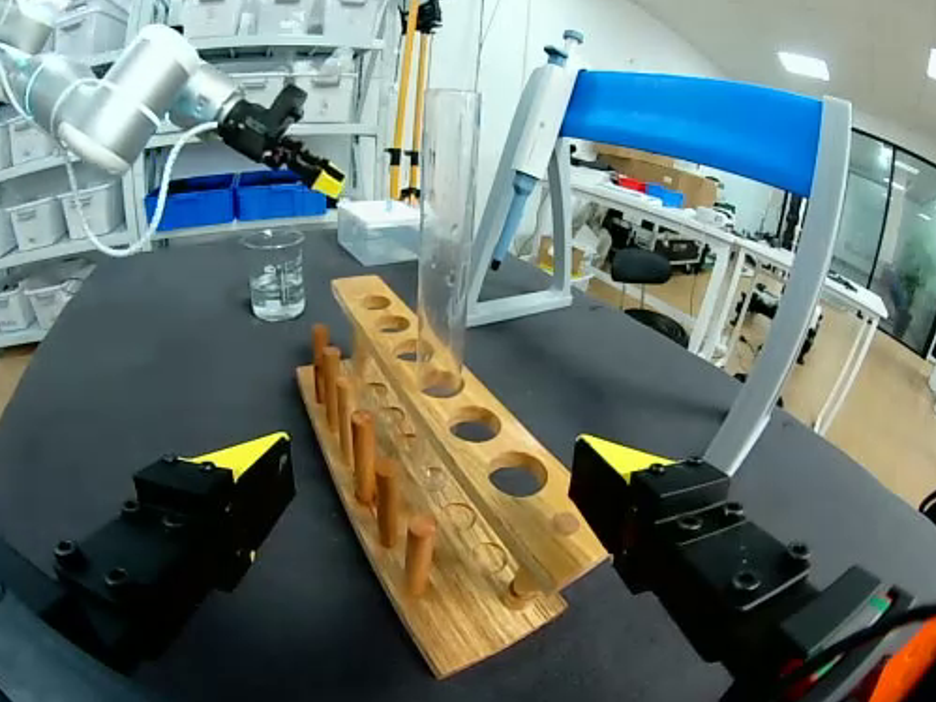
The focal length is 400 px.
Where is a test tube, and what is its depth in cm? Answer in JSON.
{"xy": [451, 115], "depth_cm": 13.1}
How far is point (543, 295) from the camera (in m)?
0.465
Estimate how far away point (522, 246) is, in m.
3.069
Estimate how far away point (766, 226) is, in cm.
403.1
